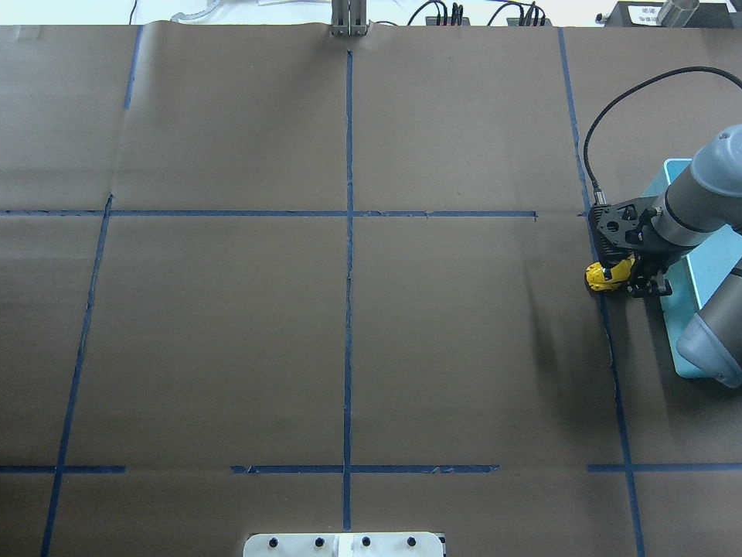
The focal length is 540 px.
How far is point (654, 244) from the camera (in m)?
0.667
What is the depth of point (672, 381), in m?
0.802
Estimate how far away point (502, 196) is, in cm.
90.8
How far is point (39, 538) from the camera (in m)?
0.715
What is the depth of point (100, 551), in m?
0.714
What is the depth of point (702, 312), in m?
0.589
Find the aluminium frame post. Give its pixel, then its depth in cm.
(348, 18), 99.2 cm
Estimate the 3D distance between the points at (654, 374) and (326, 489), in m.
0.512
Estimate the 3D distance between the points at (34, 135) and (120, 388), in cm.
48.7
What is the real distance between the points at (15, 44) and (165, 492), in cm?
87.4
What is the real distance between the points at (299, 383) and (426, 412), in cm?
19.1
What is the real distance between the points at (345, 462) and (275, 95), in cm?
64.4
